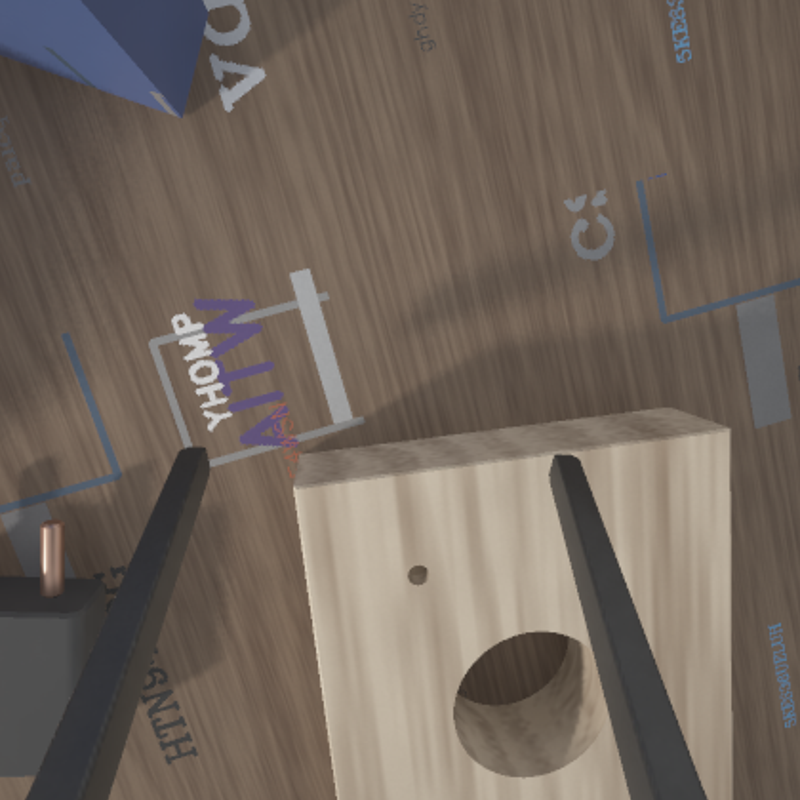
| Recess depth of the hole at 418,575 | 4 mm |
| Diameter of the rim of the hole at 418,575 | 4 mm |
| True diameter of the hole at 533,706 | 34 mm |
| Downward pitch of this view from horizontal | 78° |
